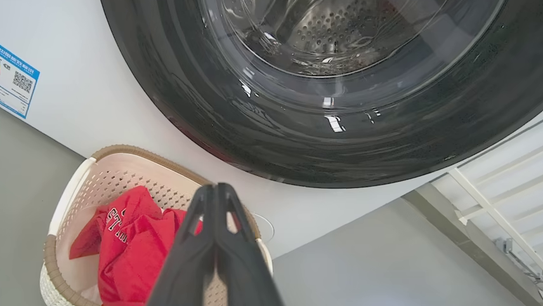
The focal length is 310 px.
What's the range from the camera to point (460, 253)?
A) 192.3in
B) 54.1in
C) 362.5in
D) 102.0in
B)

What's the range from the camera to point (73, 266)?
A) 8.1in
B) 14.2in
B)

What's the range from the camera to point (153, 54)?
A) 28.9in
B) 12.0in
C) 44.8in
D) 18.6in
B)

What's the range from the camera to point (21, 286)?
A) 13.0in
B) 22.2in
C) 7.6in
A)

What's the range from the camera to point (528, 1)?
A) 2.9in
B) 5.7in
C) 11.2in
C)

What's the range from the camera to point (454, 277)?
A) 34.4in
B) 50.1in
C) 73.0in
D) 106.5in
B)

